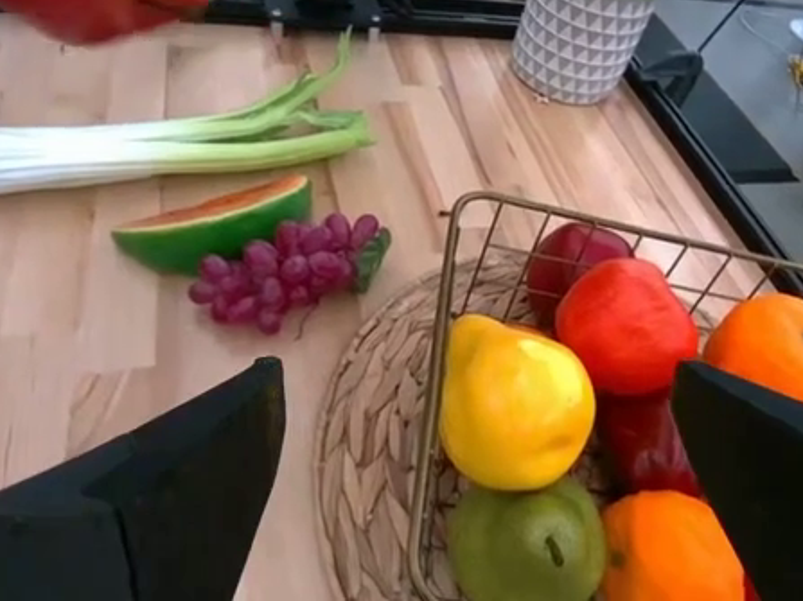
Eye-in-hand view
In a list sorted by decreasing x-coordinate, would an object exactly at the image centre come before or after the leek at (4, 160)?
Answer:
Before
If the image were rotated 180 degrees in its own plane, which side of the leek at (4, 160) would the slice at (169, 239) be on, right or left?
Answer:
Left
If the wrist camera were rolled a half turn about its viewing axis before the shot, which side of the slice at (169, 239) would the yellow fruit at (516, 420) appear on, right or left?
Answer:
Left
